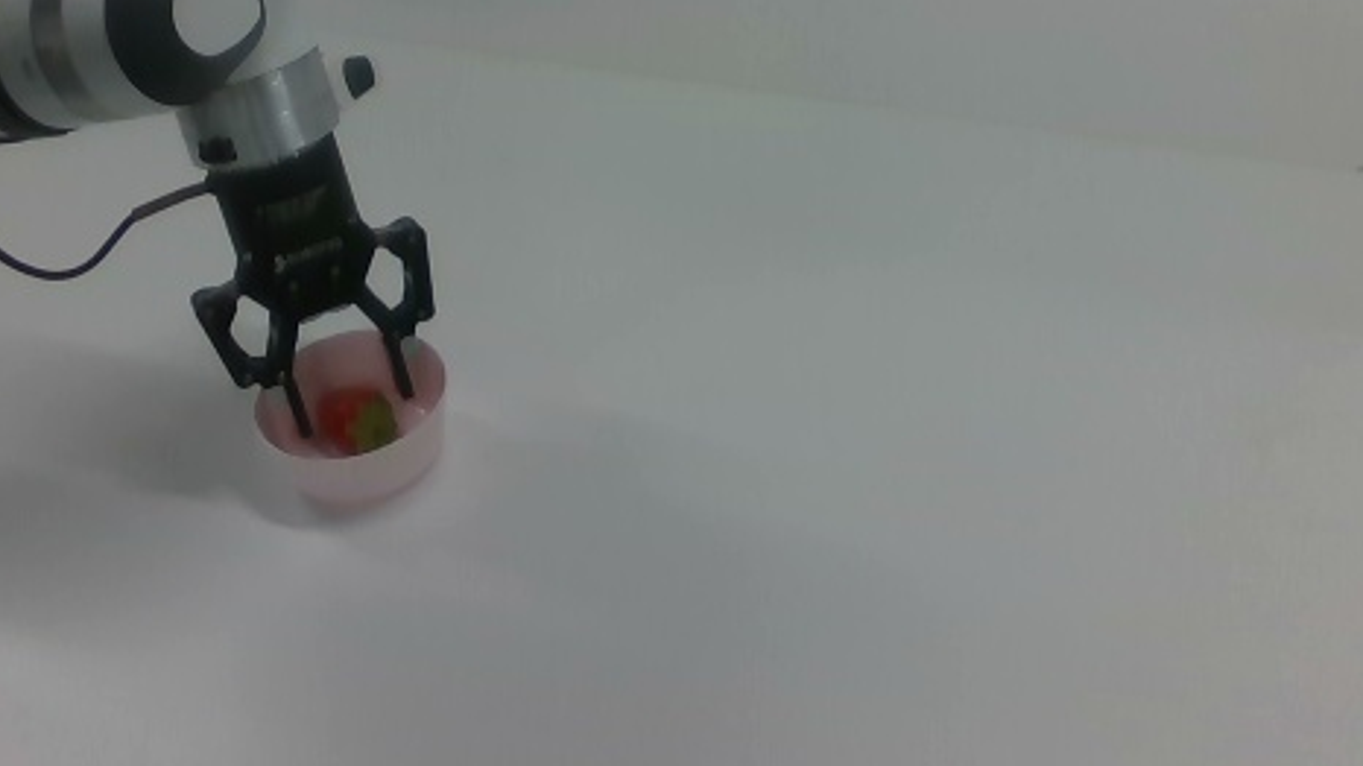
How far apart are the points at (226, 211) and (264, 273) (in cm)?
4.4
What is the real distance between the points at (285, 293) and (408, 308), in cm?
7.9
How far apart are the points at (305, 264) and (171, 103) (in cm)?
17.0
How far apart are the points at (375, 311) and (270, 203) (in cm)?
9.9
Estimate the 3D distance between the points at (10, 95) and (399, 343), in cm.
28.4
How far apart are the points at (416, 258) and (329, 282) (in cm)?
5.3
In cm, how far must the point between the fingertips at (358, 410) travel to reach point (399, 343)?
5.0
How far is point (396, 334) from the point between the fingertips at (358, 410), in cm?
5.6
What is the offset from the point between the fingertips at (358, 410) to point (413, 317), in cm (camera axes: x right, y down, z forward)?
3.5, -5.8, -1.5
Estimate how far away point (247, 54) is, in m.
0.958
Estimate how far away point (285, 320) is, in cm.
102.6
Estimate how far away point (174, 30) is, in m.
0.871
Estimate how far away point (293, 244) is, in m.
0.997
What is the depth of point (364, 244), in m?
1.037
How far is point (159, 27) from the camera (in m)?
0.867
